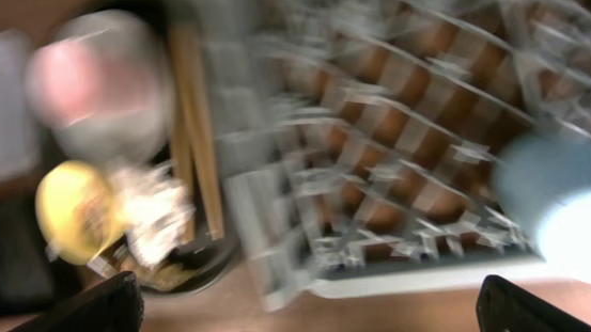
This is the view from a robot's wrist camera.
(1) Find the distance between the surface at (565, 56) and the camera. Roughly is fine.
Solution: Along the camera's viewing axis, the surface at (565, 56) is 23 centimetres out.
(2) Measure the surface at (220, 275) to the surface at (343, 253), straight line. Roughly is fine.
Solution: The surface at (343, 253) lies at a distance from the surface at (220, 275) of about 14 centimetres.
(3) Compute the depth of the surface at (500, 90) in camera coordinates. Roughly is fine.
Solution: Looking through the camera, the surface at (500, 90) is about 25 centimetres away.
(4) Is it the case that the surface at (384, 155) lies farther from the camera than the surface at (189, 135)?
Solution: No
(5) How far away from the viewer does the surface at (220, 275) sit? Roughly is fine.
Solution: The distance from the camera to the surface at (220, 275) comes out to 38 centimetres.
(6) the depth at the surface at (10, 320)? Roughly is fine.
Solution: In this image, the depth of the surface at (10, 320) is roughly 61 centimetres.
